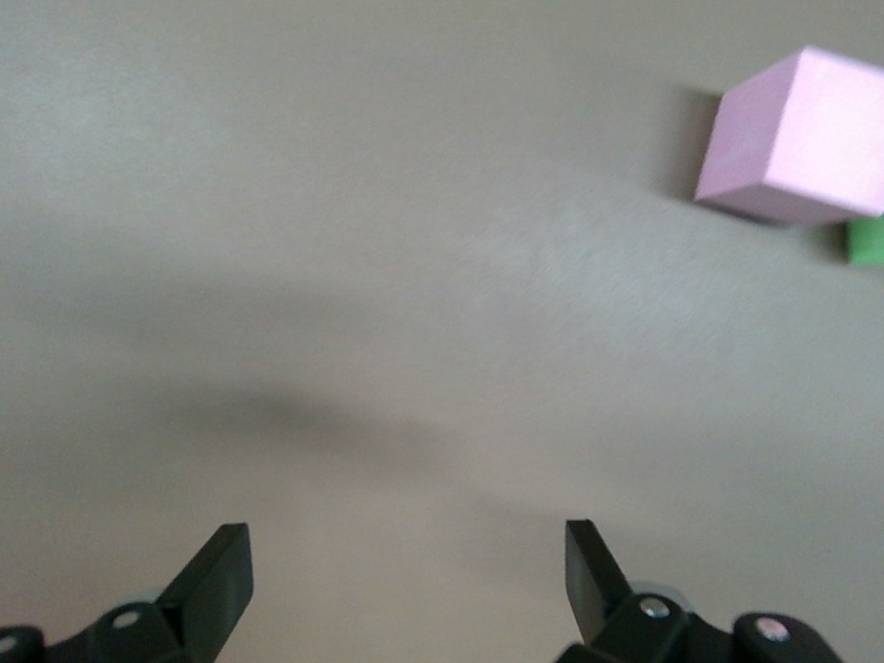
After the gripper moves 200 millimetres in its pointing direction, are the fingertips short of the point level with the pink block near (796, 145)? Return a boolean.
=> false
what vertical direction in the picture gets the gripper away from the green block near (863, 231), down or up?
=> down
Quick question: if the gripper goes left, does it move toward the pink block near (796, 145)? Return a boolean.
=> false
